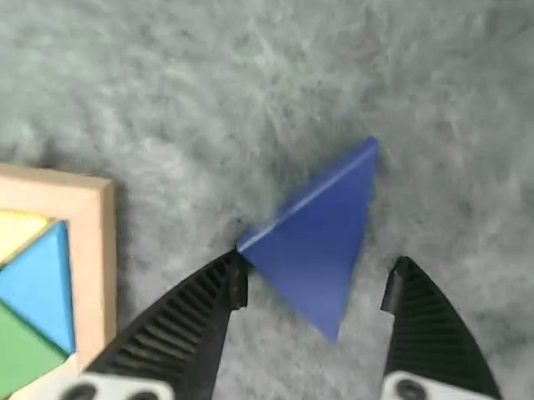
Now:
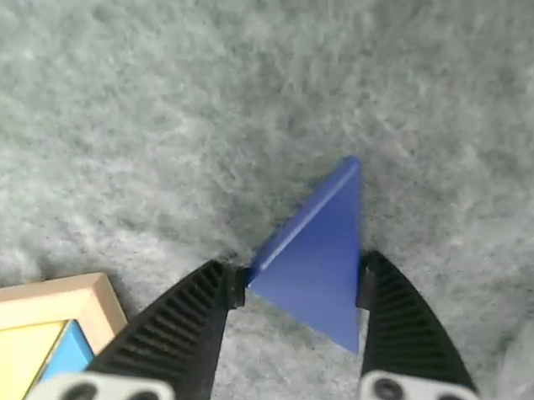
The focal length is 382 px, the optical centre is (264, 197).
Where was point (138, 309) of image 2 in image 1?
[131, 231]
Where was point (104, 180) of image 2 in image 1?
[156, 81]
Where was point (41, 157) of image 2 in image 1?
[98, 30]
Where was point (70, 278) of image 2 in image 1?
[73, 173]
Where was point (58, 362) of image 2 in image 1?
[28, 259]
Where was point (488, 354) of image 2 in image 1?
hidden
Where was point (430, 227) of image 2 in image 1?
[452, 241]
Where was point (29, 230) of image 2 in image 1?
[47, 106]
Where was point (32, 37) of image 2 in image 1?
out of view
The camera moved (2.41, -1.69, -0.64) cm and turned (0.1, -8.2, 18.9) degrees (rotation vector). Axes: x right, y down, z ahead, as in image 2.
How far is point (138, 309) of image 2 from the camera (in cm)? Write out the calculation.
Same point in image 1: (131, 231)
Lens distortion: small
Without the rotation = (131, 231) rotated by (-0.1, 8.2, -18.9) degrees = (206, 262)
Shift in x = 206 - 138 = 68 px
Pixels from centre = 206 - 264 = -58 px
Depth = (focal length * move right - pixels from centre * move ahead) / shift = (382 * 2.41 - (-58) * (-0.64)) / 68 = (920.62 - 37.12) / 68 = 883.5 / 68 = 13.0 cm
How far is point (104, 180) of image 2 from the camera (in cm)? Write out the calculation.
Same point in image 1: (156, 81)
Lens distortion: small
Without the rotation = (156, 81) rotated by (-0.1, 8.2, -18.9) degrees = (182, 117)
Shift in x = 182 - 104 = 78 px
Pixels from centre = 182 - 264 = -82 px
Depth = (focal length * move right - pixels from centre * move ahead) / shift = (382 * 2.41 - (-82) * (-0.64)) / 78 = (920.62 - 52.48) / 78 = 868.14 / 78 = 11.1 cm
